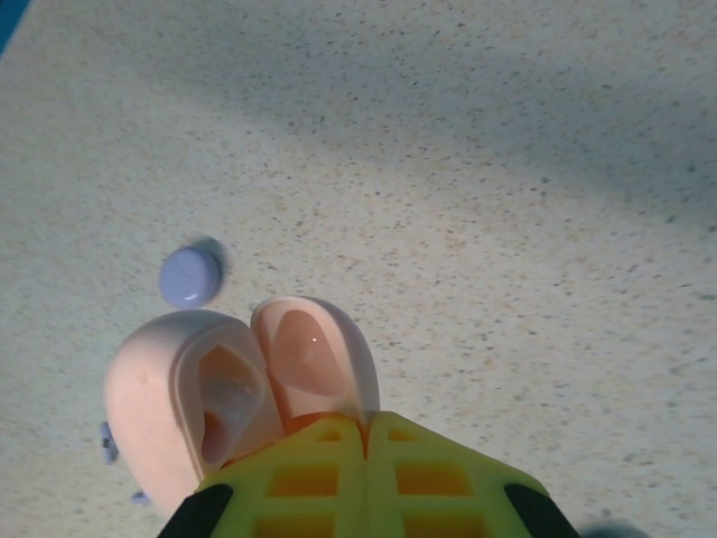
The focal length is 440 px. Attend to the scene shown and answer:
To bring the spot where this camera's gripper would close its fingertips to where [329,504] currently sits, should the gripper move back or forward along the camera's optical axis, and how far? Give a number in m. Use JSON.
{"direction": "back", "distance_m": 0.034}

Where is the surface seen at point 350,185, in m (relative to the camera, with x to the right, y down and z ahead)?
(-0.007, -0.064, 0.320)

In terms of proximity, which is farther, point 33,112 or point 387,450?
point 33,112

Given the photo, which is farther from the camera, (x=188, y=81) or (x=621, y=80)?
(x=188, y=81)

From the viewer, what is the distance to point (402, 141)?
313 mm

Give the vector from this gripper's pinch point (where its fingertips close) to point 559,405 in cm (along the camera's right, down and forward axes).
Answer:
(11.3, 4.1, 15.6)

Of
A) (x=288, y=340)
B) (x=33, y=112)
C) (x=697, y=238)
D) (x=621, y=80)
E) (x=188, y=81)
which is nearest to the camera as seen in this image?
(x=288, y=340)

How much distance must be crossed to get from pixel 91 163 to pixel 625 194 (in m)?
0.448

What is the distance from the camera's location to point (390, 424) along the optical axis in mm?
84

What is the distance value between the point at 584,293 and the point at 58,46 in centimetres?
56.5

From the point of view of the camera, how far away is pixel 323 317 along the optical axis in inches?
3.42

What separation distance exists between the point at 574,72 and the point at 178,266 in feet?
1.013

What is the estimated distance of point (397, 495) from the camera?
2.37 inches

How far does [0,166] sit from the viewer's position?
46.2 centimetres

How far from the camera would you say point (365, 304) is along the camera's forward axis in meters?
0.299

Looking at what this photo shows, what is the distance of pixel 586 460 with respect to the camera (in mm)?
240

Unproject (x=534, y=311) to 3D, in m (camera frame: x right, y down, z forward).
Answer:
(0.105, 0.023, 0.263)

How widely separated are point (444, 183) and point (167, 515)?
25.6cm

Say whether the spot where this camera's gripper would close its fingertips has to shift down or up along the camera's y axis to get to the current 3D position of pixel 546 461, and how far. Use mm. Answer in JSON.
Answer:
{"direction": "down", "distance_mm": 72}

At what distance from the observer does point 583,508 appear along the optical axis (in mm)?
236

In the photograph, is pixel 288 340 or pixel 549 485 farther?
pixel 549 485

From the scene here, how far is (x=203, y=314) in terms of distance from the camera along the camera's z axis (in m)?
0.089

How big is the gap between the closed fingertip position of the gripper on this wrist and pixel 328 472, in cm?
2.4

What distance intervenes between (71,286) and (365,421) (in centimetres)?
40.7

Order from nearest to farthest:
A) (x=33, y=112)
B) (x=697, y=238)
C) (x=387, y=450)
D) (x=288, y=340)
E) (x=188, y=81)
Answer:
(x=387, y=450), (x=288, y=340), (x=697, y=238), (x=188, y=81), (x=33, y=112)

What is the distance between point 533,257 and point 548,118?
9.3 cm

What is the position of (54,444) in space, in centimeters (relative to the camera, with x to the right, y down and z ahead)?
(-25.8, 14.4, 36.7)
